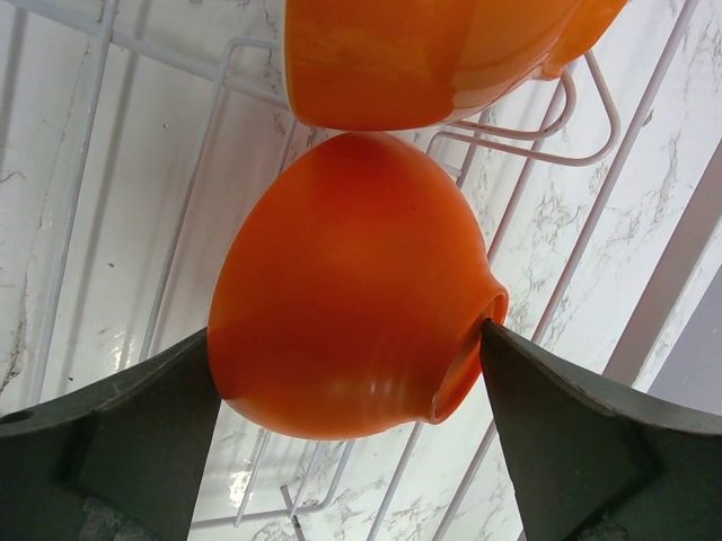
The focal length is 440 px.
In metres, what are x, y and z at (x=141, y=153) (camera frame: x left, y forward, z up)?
(0.076, 0.154, 0.041)

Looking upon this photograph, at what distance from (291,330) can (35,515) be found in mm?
62

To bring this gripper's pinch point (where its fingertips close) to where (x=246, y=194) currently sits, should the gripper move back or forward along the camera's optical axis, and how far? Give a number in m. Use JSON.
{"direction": "forward", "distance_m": 0.028}

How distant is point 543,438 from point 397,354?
40 millimetres

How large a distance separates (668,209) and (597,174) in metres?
0.104

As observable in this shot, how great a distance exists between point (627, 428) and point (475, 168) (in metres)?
0.180

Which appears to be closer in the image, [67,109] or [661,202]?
[67,109]

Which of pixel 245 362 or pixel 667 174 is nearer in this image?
pixel 245 362

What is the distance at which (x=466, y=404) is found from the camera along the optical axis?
0.989ft

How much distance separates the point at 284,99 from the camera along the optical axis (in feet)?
0.560

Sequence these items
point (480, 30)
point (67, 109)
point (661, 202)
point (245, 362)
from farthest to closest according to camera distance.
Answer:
point (661, 202) > point (67, 109) > point (245, 362) > point (480, 30)

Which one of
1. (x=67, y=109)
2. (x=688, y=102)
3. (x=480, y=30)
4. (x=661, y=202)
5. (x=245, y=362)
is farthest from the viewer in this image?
(x=661, y=202)

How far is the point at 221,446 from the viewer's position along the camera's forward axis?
0.710ft

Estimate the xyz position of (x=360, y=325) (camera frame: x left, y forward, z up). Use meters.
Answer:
(0.000, 0.114, -0.014)

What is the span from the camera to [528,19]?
0.079 metres

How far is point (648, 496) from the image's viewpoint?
0.211 ft

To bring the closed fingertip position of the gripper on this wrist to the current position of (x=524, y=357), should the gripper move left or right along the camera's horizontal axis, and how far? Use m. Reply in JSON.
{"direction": "right", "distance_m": 0.044}

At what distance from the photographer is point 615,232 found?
31.4 cm

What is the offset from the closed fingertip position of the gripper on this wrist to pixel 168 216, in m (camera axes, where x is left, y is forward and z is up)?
(0.070, 0.017, 0.041)

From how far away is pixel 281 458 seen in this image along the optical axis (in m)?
0.238

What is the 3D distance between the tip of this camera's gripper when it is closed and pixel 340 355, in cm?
3.6

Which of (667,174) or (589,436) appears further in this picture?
(667,174)

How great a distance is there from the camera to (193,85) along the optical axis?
15.4cm

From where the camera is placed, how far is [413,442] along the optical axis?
0.941ft

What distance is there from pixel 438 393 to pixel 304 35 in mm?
96

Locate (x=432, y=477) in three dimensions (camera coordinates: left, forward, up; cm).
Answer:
(-5.3, 31.4, -14.7)

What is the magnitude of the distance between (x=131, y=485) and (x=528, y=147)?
0.237 meters
